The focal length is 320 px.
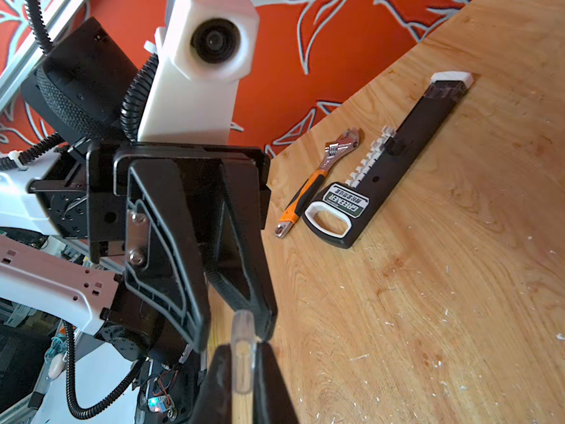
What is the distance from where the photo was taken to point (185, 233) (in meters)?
0.135

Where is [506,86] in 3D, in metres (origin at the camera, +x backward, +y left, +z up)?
(-0.413, -0.269, 0.144)

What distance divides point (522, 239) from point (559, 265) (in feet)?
0.104

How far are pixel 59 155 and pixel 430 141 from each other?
16.84 inches

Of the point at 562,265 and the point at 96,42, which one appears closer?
the point at 96,42

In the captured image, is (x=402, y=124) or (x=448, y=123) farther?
(x=402, y=124)

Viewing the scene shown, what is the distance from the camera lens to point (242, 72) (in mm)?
150

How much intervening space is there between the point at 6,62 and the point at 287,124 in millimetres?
536

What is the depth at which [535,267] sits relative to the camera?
305mm

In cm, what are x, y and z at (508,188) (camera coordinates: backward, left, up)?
(-35.1, -22.3, 2.5)

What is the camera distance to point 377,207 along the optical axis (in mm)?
431

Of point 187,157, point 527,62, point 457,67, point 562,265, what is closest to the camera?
point 187,157

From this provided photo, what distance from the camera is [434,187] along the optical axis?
40.2 centimetres

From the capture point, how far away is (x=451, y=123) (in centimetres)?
43.5

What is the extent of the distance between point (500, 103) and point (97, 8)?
1.979ft

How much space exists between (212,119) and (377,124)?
1.342 feet

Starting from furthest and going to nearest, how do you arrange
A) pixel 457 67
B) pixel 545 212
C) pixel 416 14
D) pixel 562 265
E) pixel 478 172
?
pixel 416 14
pixel 457 67
pixel 478 172
pixel 545 212
pixel 562 265

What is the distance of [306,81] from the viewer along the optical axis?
623mm

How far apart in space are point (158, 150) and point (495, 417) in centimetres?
29.9

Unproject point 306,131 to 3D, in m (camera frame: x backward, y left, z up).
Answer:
(-0.690, -0.047, 0.164)

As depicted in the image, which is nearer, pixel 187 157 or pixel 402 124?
pixel 187 157

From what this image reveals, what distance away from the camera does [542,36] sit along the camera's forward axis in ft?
1.377

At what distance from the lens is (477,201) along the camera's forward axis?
36.4 centimetres
